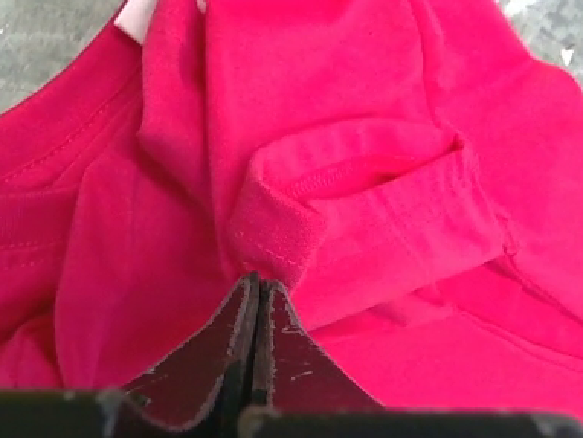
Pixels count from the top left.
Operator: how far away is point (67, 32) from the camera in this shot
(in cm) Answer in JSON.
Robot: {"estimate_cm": 18.9}
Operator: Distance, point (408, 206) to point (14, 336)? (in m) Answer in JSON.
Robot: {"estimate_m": 0.142}
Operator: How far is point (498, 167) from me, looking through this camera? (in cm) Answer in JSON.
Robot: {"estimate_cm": 29.0}
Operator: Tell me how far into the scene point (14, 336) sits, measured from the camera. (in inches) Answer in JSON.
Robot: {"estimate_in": 6.8}
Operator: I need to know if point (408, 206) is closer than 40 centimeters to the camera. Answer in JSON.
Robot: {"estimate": true}
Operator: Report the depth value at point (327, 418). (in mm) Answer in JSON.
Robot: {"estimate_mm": 33}
